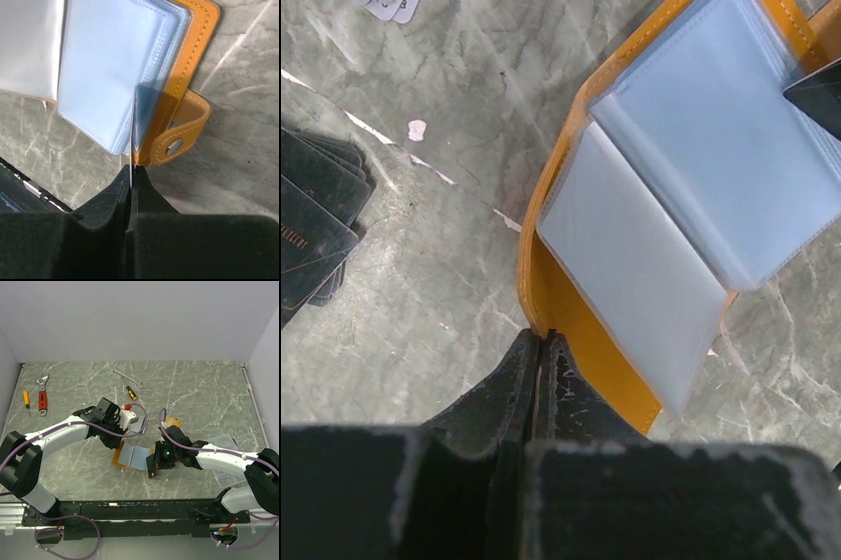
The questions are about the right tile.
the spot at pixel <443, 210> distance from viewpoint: 0.182 m
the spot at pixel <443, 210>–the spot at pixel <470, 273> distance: 0.026 m
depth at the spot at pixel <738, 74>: 0.170 m
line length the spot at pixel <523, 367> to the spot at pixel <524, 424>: 0.031 m
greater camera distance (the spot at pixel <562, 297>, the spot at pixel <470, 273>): The spot at pixel <470, 273>
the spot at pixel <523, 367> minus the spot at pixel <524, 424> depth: 0.030 m
